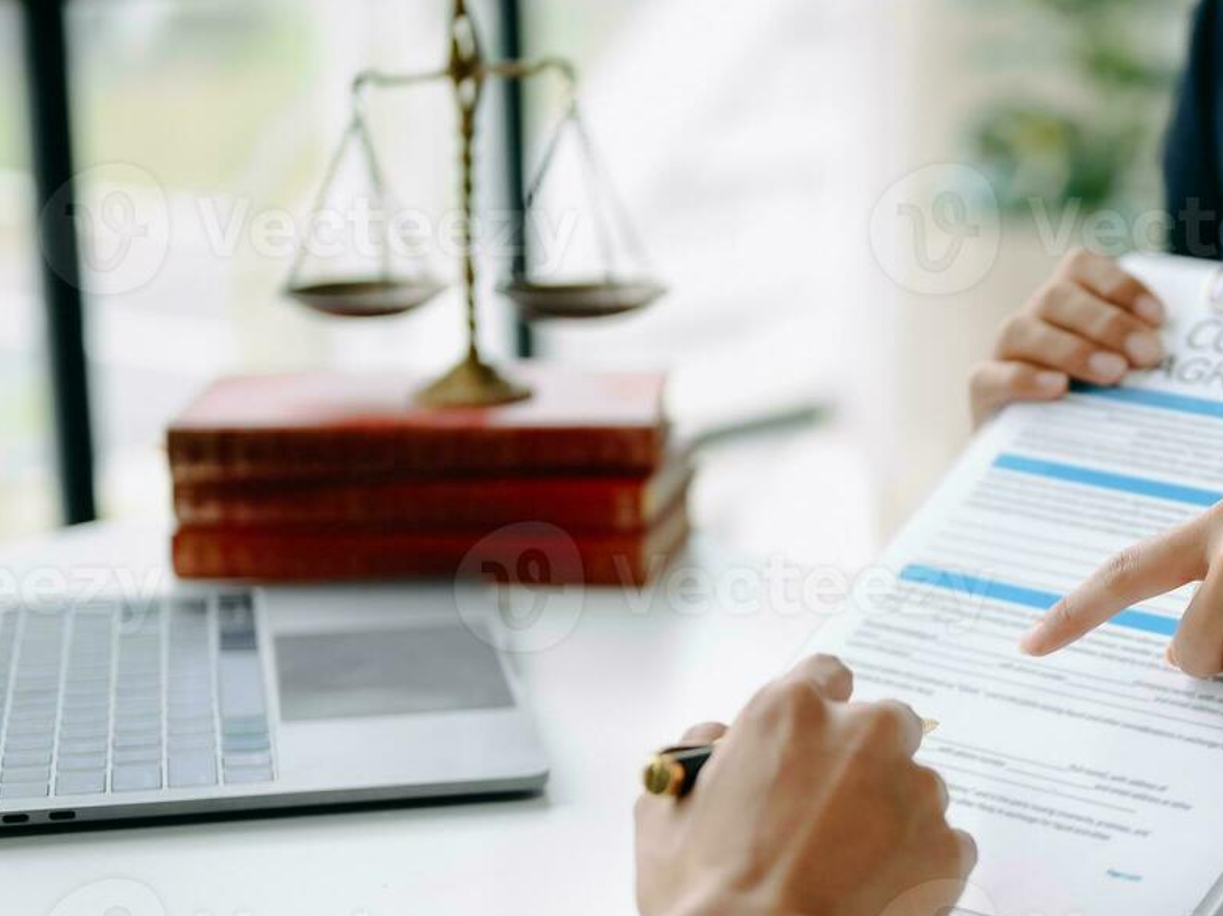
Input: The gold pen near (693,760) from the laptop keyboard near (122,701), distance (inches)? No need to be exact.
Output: I'd say 11 inches.
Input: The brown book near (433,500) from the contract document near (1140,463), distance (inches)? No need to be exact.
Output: I'd say 14 inches.
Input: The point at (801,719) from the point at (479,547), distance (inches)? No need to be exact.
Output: I'd say 17 inches.
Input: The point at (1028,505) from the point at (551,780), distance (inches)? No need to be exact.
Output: I'd say 8 inches.
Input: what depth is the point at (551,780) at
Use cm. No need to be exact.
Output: 130 centimetres, roughly.
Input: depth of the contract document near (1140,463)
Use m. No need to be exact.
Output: Depth: 1.33 metres.
